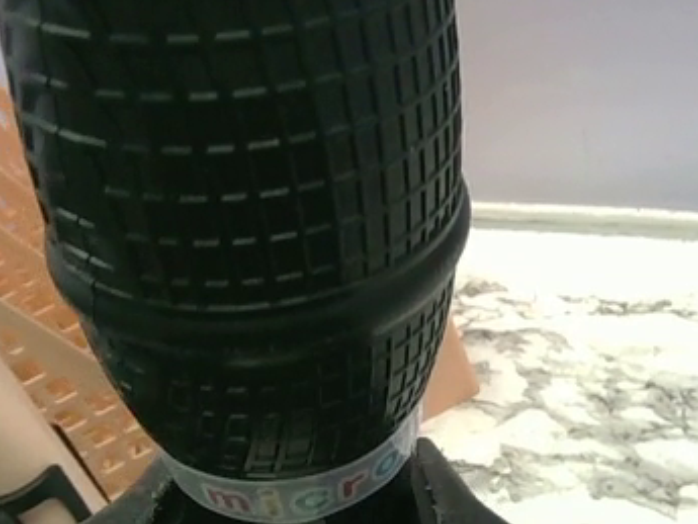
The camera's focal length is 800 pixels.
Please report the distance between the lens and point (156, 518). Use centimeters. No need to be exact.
approximately 10 centimeters
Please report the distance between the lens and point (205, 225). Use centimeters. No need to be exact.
approximately 7 centimeters
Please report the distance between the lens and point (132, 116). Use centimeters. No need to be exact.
approximately 7 centimeters
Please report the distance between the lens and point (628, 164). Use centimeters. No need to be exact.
approximately 62 centimeters
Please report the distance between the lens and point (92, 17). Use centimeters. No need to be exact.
approximately 6 centimeters
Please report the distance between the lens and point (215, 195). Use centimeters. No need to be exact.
approximately 7 centimeters
